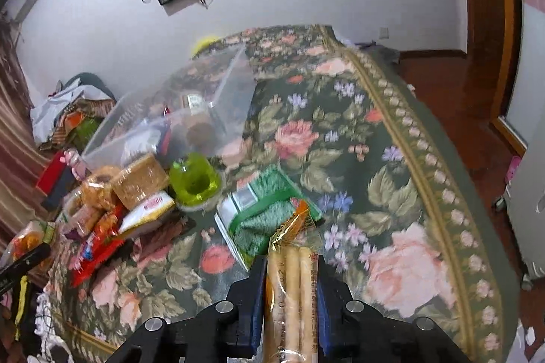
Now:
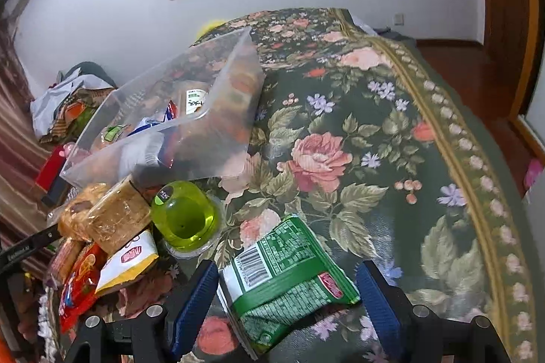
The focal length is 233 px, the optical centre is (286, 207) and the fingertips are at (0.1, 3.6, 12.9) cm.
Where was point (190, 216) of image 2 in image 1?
[200, 177]
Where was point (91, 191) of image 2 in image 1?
[109, 169]
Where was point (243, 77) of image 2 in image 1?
[238, 83]
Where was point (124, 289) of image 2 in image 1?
[138, 240]
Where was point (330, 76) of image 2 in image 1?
[306, 81]
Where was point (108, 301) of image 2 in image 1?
[122, 254]
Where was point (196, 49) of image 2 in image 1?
[195, 63]
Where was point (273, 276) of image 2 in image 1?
[258, 200]
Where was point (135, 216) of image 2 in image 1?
[156, 180]
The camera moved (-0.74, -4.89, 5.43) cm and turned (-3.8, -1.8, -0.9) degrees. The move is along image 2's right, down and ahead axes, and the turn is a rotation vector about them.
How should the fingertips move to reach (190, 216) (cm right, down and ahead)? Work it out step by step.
Match in image 1: (200, 177)
Lens distortion: small
Corrected for the turn = (200, 177) rotated by (3.8, 1.8, 0.9) degrees = (208, 160)
Parallax in y = 160 - 216 = -56 px
Pixels from centre = 160 - 207 = -47 px
Depth = (focal length · move down - pixels from centre · move ahead) / parallax = (233 · (-4.89) - (-47) · 5.43) / (-56) = (-1139.37 - (-255.21)) / (-56) = -884.16 / (-56) = 15.8 cm
Right of the camera ≈ -6.9 cm
Down from the camera ≈ 0.7 cm
Offset = (right, down, depth) - fingertips = (-6.9, 0.7, 15.8) - (0.1, 3.6, 12.9) = (-7.0, -2.9, 2.9) cm
Between the fingers? no
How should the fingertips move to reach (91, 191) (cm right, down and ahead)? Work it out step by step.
Match in image 1: (109, 169)
Lens distortion: too large to triangulate
Depth ≈ 19.0 cm
Right of the camera ≈ -21.7 cm
Down from the camera ≈ -1.8 cm
Offset = (right, down, depth) - fingertips = (-21.7, -1.8, 19.0) - (0.1, 3.6, 12.9) = (-21.8, -5.4, 6.1) cm
Between the fingers? no
